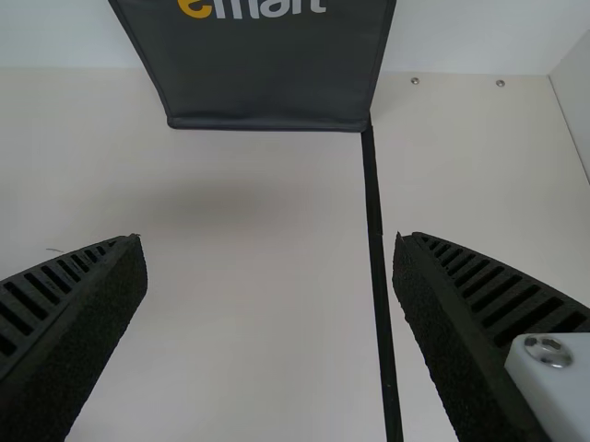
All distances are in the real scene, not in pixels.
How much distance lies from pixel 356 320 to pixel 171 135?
0.365m

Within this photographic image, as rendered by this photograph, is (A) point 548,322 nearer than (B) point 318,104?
Yes

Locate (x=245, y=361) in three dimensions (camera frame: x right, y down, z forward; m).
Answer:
(-0.056, 0.156, 0.400)

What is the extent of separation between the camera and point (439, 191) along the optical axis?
19.48 inches

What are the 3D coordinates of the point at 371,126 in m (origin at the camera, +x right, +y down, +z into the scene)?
(0.114, -0.141, 0.542)

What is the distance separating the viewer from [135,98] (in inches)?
22.03

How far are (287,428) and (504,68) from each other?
616 mm

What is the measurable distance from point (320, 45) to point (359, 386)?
38.2 centimetres

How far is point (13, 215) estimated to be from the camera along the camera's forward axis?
473 mm

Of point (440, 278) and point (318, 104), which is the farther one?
point (318, 104)

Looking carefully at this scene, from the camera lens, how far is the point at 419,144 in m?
0.529

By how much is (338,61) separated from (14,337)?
1.422 ft

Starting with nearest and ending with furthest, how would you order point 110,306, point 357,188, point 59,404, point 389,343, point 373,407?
point 59,404
point 110,306
point 373,407
point 389,343
point 357,188

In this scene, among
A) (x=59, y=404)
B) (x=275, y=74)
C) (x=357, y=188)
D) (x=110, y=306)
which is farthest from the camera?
(x=357, y=188)

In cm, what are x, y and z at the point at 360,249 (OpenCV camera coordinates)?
(8.2, 3.6, 45.9)

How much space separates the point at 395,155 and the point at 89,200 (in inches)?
16.84

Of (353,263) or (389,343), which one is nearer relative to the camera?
(389,343)

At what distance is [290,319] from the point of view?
1.380ft

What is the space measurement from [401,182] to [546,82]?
32.7cm

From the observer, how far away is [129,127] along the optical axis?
0.535 metres

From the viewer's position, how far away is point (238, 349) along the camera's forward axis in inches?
15.97

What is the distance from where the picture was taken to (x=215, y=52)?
0.416 metres

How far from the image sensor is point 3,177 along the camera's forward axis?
1.630ft
